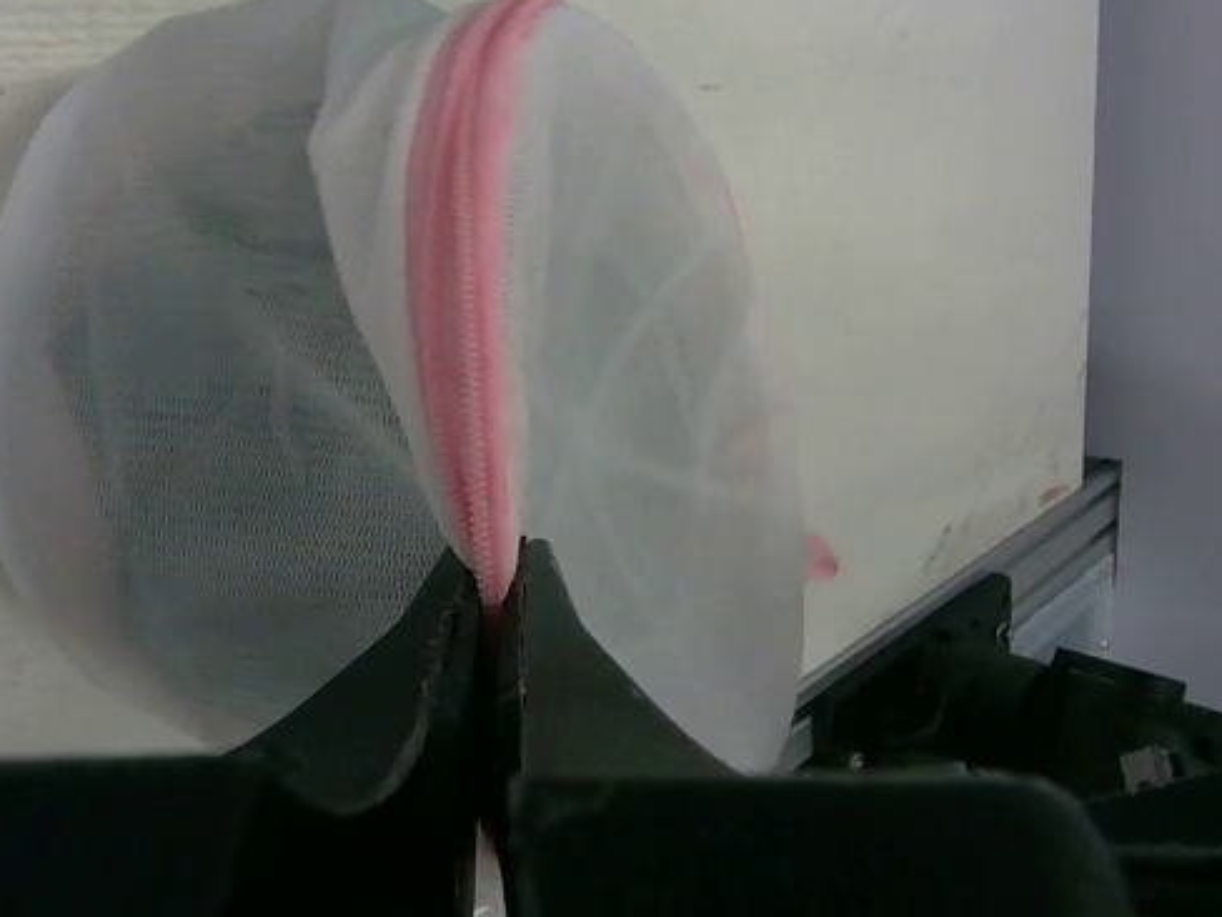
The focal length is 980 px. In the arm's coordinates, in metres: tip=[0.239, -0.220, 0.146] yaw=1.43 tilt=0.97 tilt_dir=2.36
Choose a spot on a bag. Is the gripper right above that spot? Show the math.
Bag: pixel (366, 286)
Going straight down, the gripper lands at: (344, 485)
Gap right in the image ≈ -0.018 m (measured in the arm's xy plane; from this camera angle, the point appears right of the landing spot)
Gap up in the image ≈ 0.039 m
Image right, in the arm's axes = (cos(yaw), sin(yaw)) = (cos(1.43), sin(1.43)) = (0.140, 0.990)
Image up, in the arm's axes = (-sin(yaw), cos(yaw)) = (-0.990, 0.140)
Move = gap right × image right + gap up × image up = -0.018 × (0.140, 0.990) + 0.039 × (-0.990, 0.140) = (-0.041, -0.012) m
Target = tip + move = (0.239, -0.220) + (-0.041, -0.012) = (0.198, -0.232) m
Length of the move = √((-0.041)² + (-0.012)²) = 0.043 m
Lined up (within 0.02 m)? 0.043 ≥ 0.02, so no
